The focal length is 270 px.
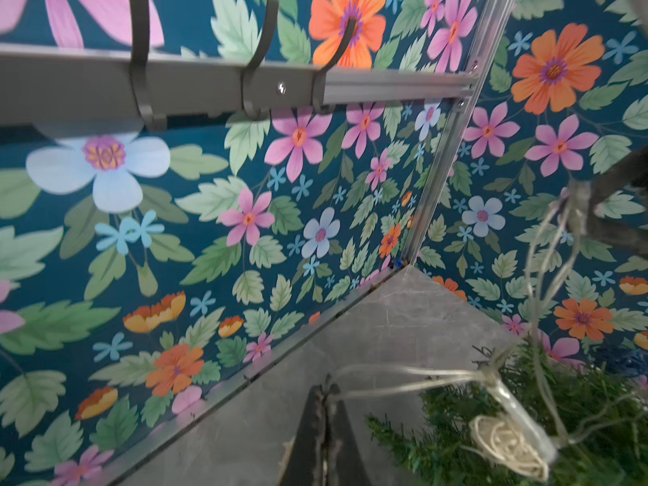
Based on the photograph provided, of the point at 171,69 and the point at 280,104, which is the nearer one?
the point at 171,69

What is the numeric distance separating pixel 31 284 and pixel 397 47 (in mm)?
457

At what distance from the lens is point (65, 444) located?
0.30m

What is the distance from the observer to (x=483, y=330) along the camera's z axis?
1.866 ft

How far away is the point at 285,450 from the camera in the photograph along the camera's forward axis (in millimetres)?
372

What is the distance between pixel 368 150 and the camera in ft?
1.44

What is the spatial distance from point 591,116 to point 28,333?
2.546ft

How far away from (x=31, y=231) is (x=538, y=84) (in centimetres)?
71.1

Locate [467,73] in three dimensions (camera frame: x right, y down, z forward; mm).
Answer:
(273, -299, 510)

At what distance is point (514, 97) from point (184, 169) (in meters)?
0.59

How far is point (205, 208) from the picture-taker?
295 millimetres

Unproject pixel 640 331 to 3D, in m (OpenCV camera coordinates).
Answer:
(0.579, 0.151, 0.483)

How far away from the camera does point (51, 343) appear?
0.25 meters

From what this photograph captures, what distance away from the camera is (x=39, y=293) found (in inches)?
8.97

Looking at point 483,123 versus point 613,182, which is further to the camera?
point 483,123

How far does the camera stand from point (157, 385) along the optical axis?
0.36 meters

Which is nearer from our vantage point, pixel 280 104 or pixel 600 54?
pixel 280 104
